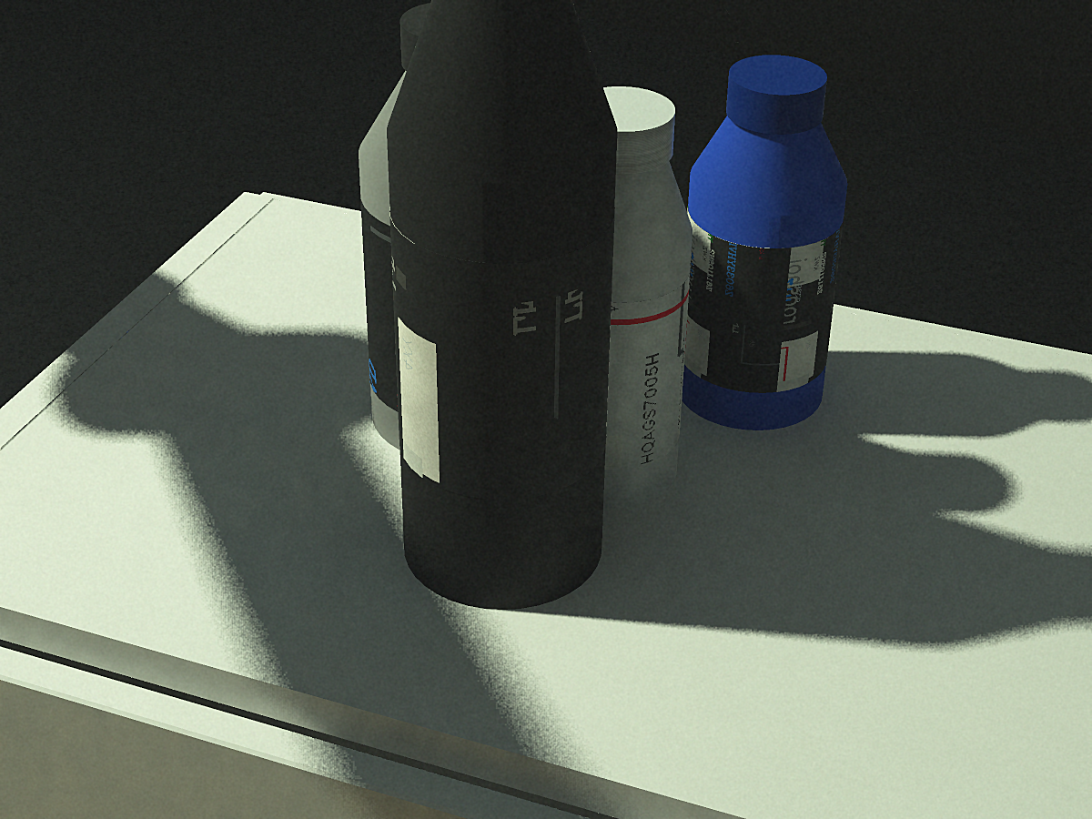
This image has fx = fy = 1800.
Tell me how far into the scene the bottle @ (763,250) sits, measured from the camera.
[1] 29.8 cm
[2] 55.9 cm
-> 2
Is the surface at (652,699) less than 20 cm away from where the picture was taken?
[1] Yes
[2] No
-> 2
What's the depth to the surface at (601,51)?
[1] 212.8 cm
[2] 363.5 cm
[3] 620.9 cm
-> 2
Camera distance of the surface at (1019,504)?
[1] 34.2 cm
[2] 56.5 cm
-> 2
How much distance separates the camera from the surface at (780,455)?
[1] 34.5 cm
[2] 58.5 cm
-> 2
Is it the surface at (118,431) or the surface at (211,101) that's farther from the camera?
[1] the surface at (211,101)
[2] the surface at (118,431)
-> 1
what is distance of the surface at (684,187) to the camera
[1] 65.3 cm
[2] 314.6 cm
[3] 29.7 cm
[4] 143.3 cm
-> 2
